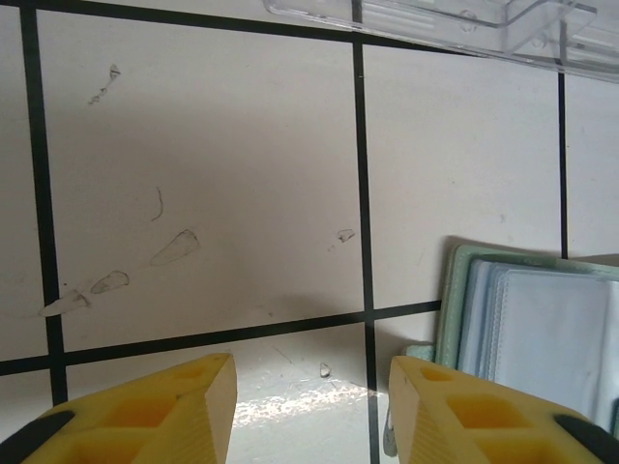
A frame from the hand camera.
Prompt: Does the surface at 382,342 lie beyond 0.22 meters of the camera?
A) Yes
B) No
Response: B

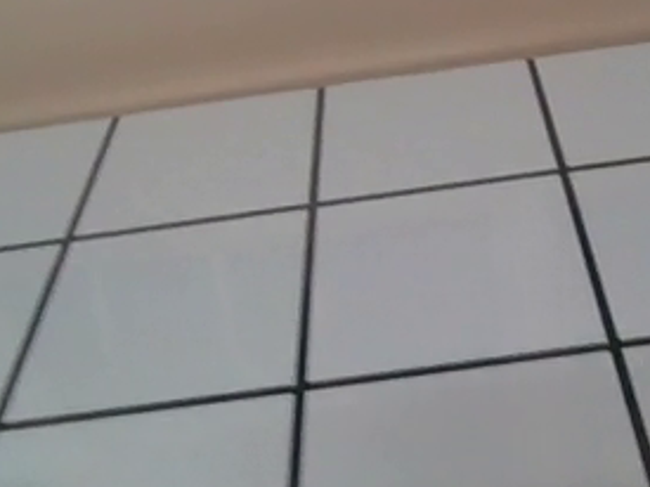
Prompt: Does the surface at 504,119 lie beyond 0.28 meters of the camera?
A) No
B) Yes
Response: B

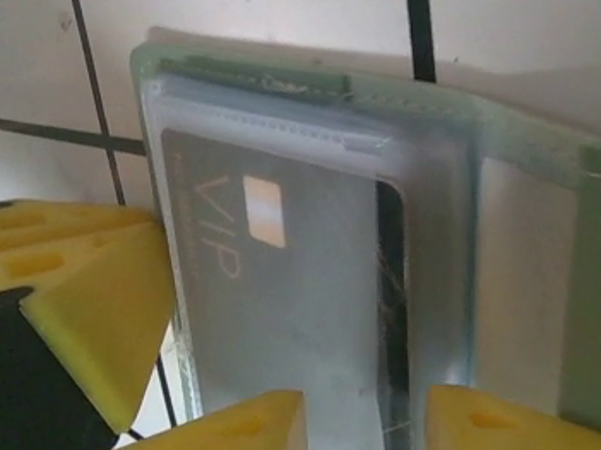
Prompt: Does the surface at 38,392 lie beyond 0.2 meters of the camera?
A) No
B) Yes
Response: A

